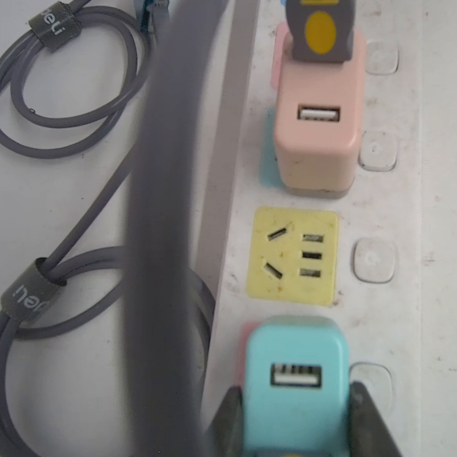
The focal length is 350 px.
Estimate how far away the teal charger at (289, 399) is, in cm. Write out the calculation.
Real span ≈ 2.5 cm
Opposite edges: (243, 399), (348, 401)
Span in pixels = √((348 − 243)² + (401 − 399)²) = 105 px
Distance from the camera = focal length × real span / span in pixels = 350 × 2.5 / 105 = 8.3 cm
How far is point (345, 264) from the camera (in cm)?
13.4
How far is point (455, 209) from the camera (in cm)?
16.4
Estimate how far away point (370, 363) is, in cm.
12.0
